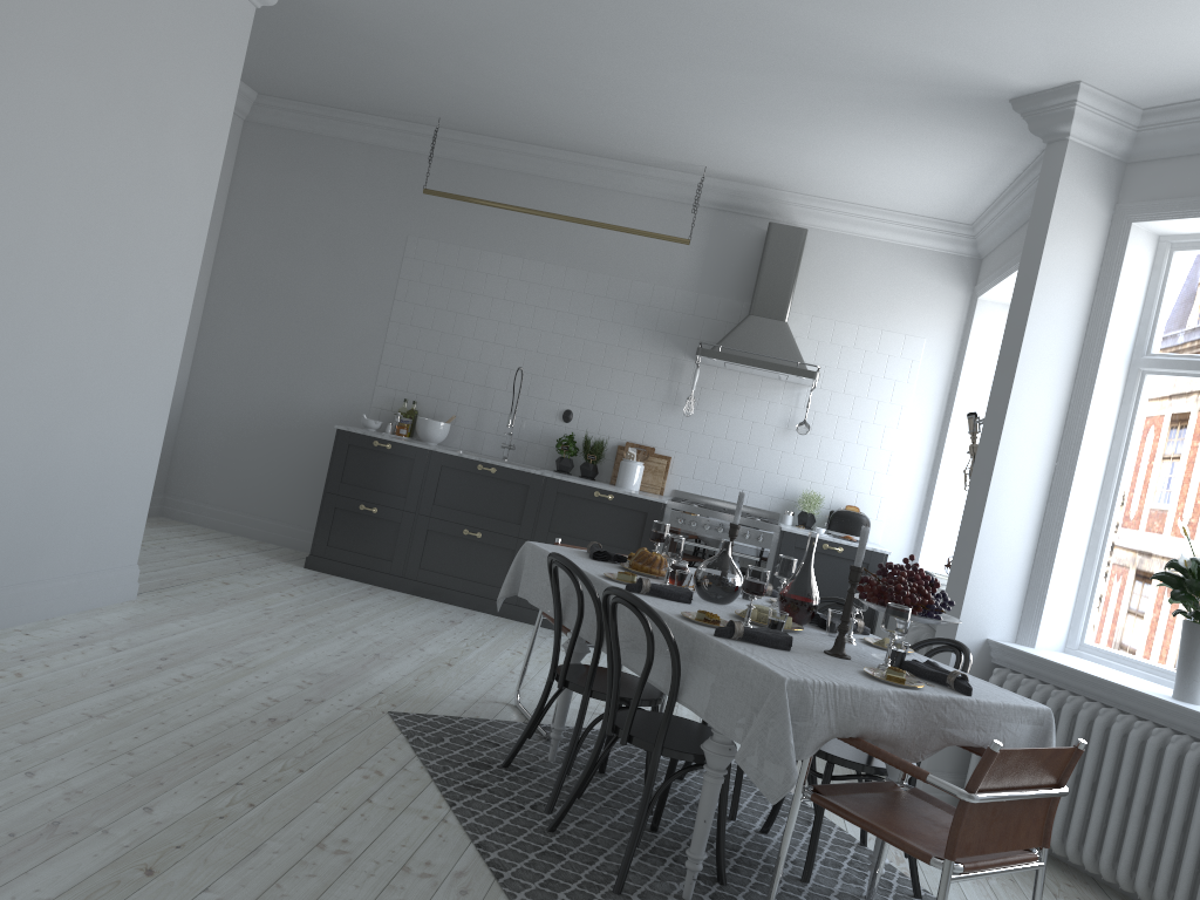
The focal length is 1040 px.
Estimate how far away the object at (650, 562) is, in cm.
441.8
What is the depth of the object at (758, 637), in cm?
327.2
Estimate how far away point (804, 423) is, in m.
7.378
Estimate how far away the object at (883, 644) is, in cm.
381.1
